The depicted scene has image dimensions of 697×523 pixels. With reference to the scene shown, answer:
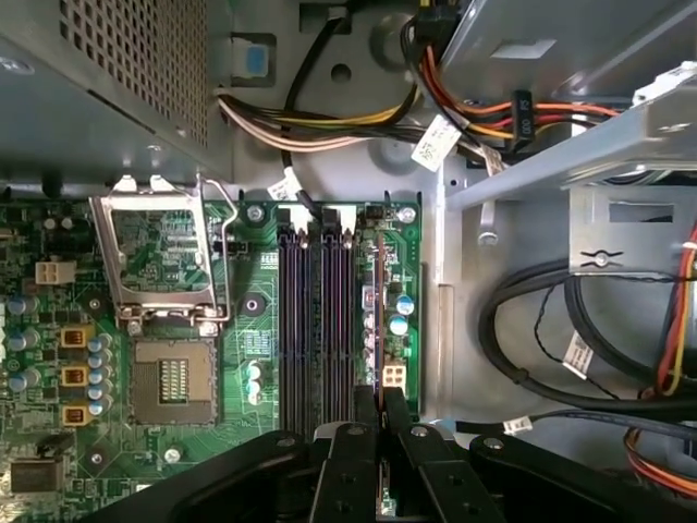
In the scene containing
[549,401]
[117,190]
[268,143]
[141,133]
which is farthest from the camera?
[549,401]

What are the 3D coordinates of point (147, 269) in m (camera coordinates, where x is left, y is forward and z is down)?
(0.096, 0.203, 0.001)

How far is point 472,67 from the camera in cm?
16.3

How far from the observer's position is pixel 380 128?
20.4 centimetres

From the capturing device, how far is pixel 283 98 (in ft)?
0.697

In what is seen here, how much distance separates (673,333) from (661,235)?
1.51 inches

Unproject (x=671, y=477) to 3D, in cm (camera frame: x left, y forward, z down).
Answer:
(-14.1, 18.7, 9.3)

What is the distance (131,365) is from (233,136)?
121 mm

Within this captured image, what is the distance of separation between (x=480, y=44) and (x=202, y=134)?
107 millimetres

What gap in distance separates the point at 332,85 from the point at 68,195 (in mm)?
140

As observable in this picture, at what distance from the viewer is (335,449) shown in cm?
10.6

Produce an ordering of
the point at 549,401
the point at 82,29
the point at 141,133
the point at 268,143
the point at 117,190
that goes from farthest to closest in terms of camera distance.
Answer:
the point at 549,401
the point at 268,143
the point at 117,190
the point at 141,133
the point at 82,29

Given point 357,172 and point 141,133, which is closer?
point 141,133

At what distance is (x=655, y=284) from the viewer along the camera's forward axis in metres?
0.225

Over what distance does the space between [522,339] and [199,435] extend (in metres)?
0.170

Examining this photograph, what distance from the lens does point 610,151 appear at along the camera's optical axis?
0.275 ft

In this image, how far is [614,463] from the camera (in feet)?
0.735

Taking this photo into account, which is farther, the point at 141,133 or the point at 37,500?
the point at 37,500

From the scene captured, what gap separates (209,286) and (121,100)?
0.104m

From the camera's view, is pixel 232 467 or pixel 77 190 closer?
pixel 232 467

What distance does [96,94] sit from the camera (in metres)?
0.092

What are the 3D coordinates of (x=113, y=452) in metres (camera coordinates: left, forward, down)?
(0.114, 0.206, 0.090)

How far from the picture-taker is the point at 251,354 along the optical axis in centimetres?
20.7
